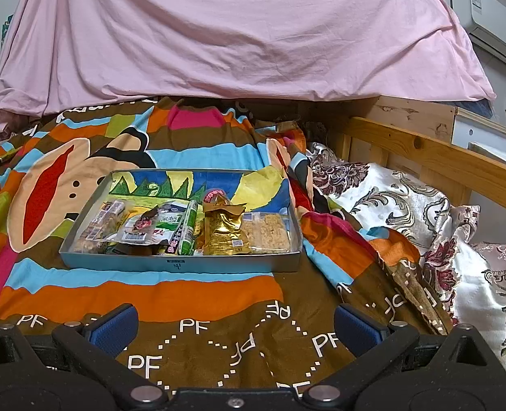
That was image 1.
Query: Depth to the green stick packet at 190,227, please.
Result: 45.0 cm
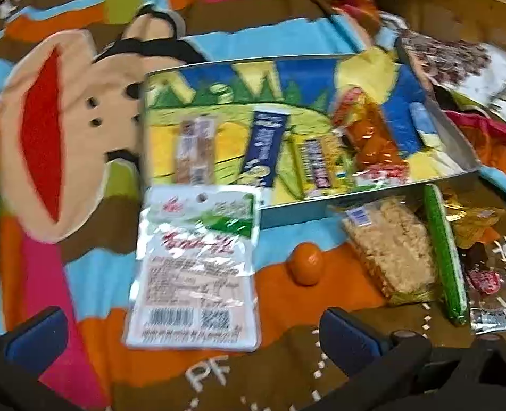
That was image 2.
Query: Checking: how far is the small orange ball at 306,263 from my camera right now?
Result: 31.3 cm
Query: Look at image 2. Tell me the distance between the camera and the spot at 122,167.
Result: 39.5 cm
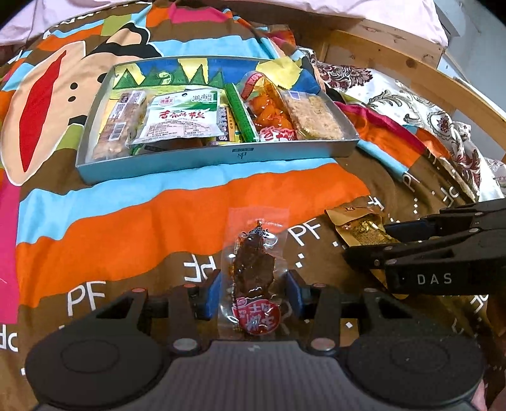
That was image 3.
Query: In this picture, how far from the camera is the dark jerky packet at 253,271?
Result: 15.2 cm
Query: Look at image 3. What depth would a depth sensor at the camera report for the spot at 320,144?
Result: 27.2 cm
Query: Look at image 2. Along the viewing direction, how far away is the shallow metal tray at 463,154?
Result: 41.3 cm
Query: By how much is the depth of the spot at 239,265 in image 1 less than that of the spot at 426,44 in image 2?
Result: 22.3 cm
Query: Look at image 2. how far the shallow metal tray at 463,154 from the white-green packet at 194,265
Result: 32.9 cm
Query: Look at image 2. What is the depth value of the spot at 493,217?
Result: 30.6 cm
